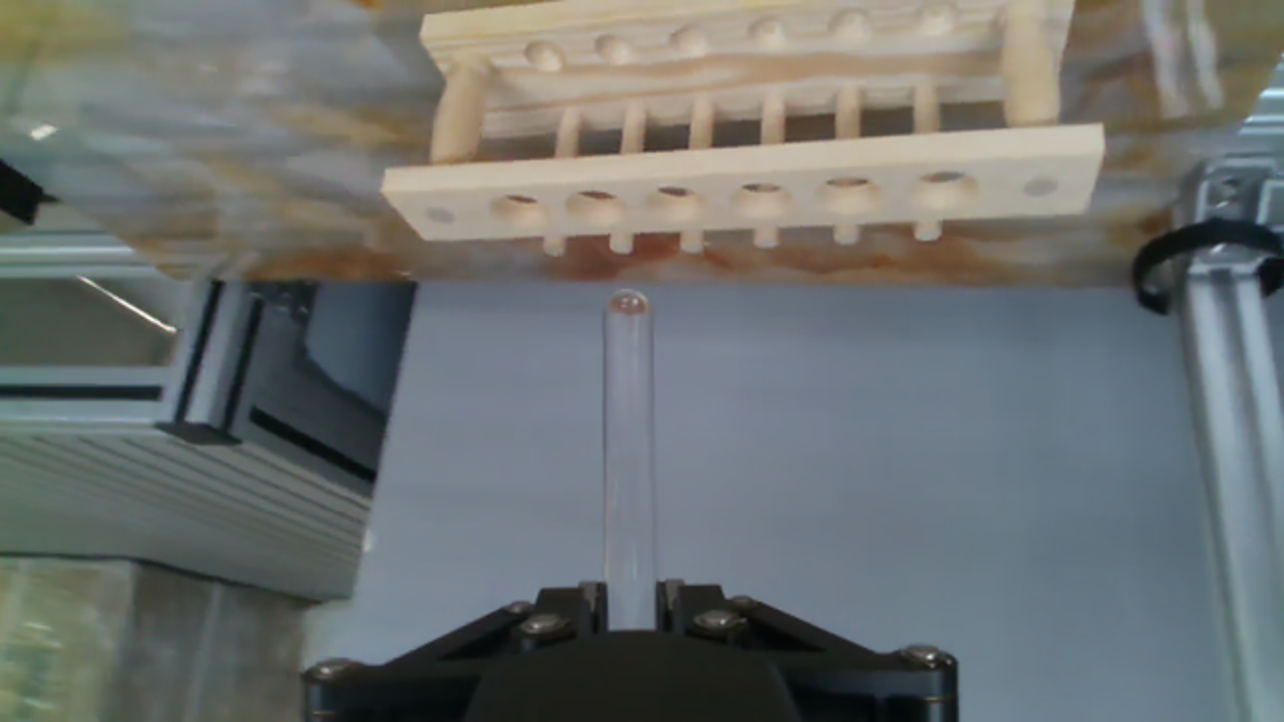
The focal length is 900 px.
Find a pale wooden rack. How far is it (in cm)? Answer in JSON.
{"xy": [568, 67], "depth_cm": 36.1}
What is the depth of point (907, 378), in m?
0.670
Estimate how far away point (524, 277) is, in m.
0.571
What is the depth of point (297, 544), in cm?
116.0
